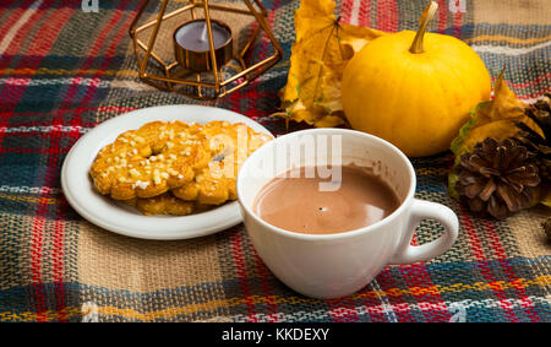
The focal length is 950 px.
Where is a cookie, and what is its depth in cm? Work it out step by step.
Location: (149, 160)
Edge pixels: (93, 179), (207, 141)
Span in pixels = sqrt((207 - 93)**2 + (179 - 141)**2) = 120 px
Physical span ~ 7.2 cm
Depth = focal length * physical span / span in pixels = 950 * 7.2 / 120 = 57.0 cm
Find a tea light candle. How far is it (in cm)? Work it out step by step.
Location: (200, 44)
Edge pixels: (174, 47), (232, 42)
Span in pixels = sqrt((232 - 174)**2 + (47 - 42)**2) = 58 px
Physical span ~ 4.1 cm
Depth = focal length * physical span / span in pixels = 950 * 4.1 / 58 = 67.2 cm
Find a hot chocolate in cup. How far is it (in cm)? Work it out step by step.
Location: (347, 247)
Edge pixels: (236, 188), (452, 242)
Span in pixels = sqrt((452 - 236)**2 + (242 - 188)**2) = 223 px
Physical span ~ 11.6 cm
Depth = focal length * physical span / span in pixels = 950 * 11.6 / 223 = 49.4 cm
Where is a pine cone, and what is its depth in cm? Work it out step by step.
Location: (497, 178)
Edge pixels: (458, 179), (539, 177)
Span in pixels = sqrt((539 - 458)**2 + (179 - 177)**2) = 81 px
Physical span ~ 4.8 cm
Depth = focal length * physical span / span in pixels = 950 * 4.8 / 81 = 56.3 cm
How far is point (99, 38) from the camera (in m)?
0.751
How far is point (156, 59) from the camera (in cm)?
70.9
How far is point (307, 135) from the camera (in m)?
0.532
